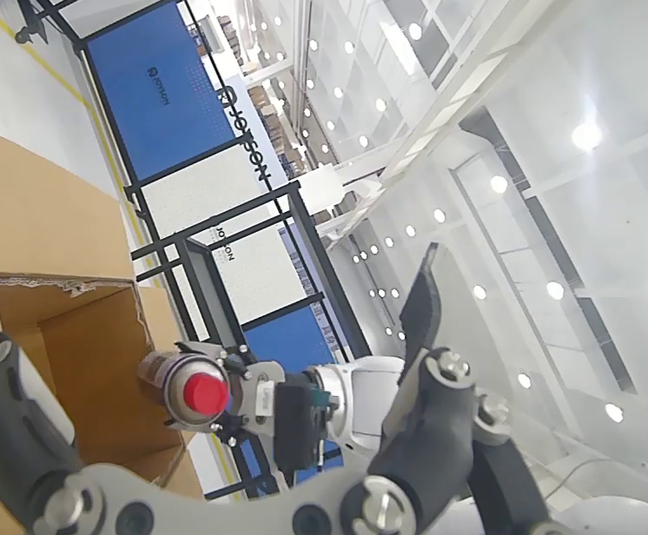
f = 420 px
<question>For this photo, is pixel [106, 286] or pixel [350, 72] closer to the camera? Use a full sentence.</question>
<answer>Checking pixel [106, 286] against pixel [350, 72], the one with less depth is pixel [106, 286].</answer>
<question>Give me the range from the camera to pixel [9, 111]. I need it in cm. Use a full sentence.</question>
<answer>The distance from the camera to pixel [9, 111] is 176 cm.</answer>
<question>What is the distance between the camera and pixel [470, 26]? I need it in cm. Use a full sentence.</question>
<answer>The range from the camera to pixel [470, 26] is 468 cm.</answer>
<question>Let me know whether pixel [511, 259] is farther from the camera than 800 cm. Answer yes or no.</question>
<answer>No.</answer>
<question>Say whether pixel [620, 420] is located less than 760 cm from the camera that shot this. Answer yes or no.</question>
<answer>Yes.</answer>
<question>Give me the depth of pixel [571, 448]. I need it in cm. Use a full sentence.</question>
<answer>Pixel [571, 448] appears at a camera distance of 622 cm.</answer>
